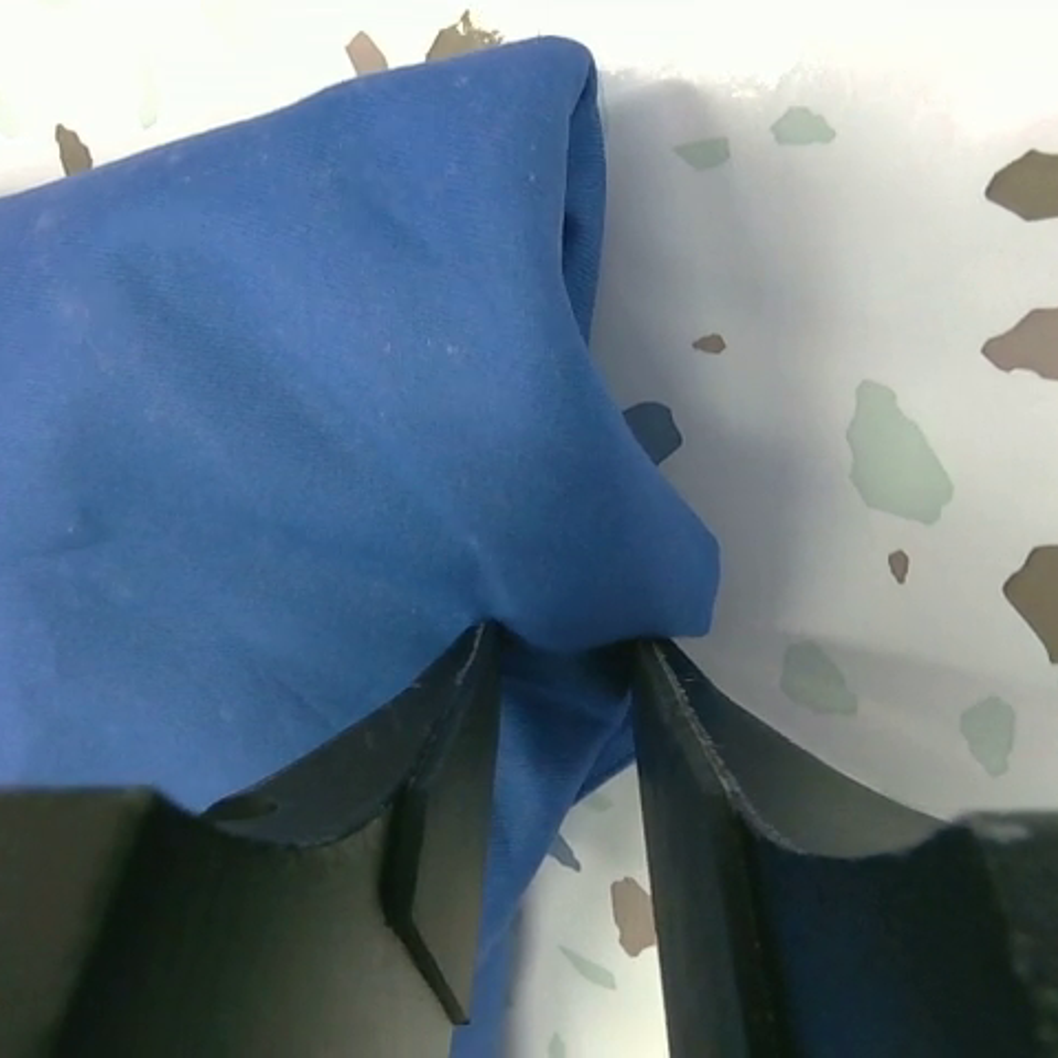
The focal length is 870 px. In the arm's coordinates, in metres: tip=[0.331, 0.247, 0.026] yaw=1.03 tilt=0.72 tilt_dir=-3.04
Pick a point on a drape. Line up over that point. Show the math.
Drape: at (245, 397)
Going straight down, the gripper lands at: (562, 647)
Gap right in the image ≈ -0.030 m
Gap up in the image ≈ 0.046 m
Image right, in the arm's axes = (cos(yaw), sin(yaw)) = (cos(1.03), sin(1.03)) = (0.515, 0.857)
Image up, in the arm's axes = (-sin(yaw), cos(yaw)) = (-0.857, 0.515)
Move = gap right × image right + gap up × image up = -0.030 × (0.515, 0.857) + 0.046 × (-0.857, 0.515) = (-0.055, -0.002) m
Target = tip + move = (0.331, 0.247) + (-0.055, -0.002) = (0.276, 0.245) m
Distance to move = √((-0.055)² + (-0.002)²) = 0.055 m
Lined up before the move (within 0.02 m)? 0.055 ≥ 0.02, so no
